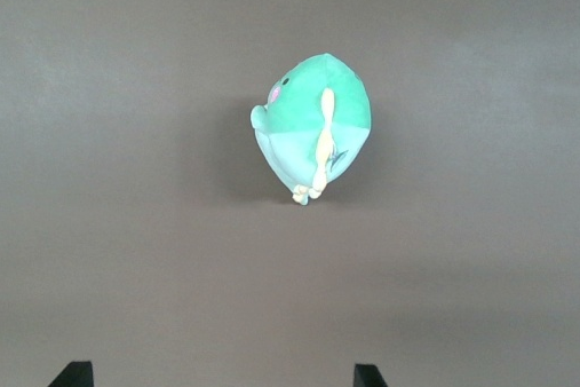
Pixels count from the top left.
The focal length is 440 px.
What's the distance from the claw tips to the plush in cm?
28.6
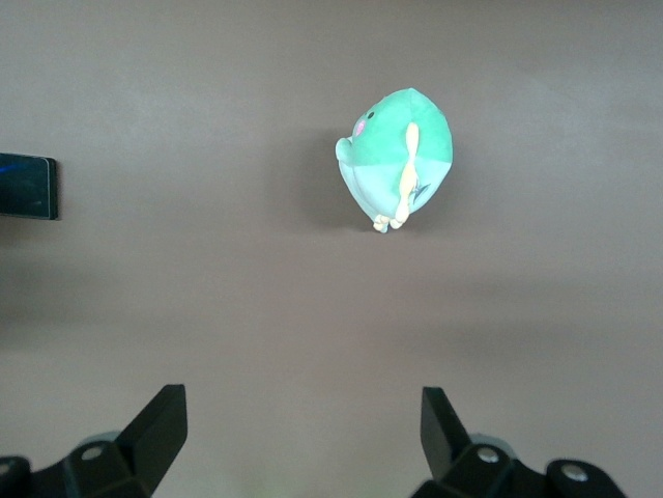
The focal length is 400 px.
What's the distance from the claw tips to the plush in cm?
27.0
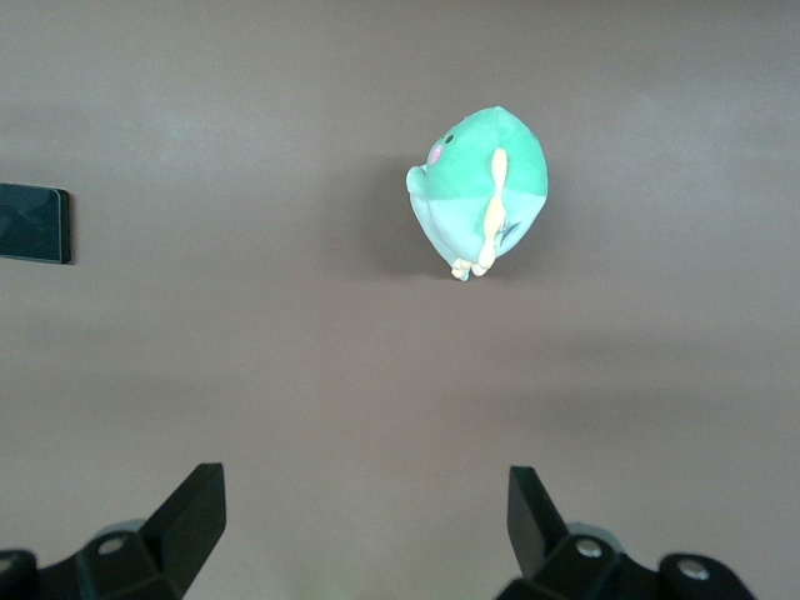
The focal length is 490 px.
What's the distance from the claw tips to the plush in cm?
26.9
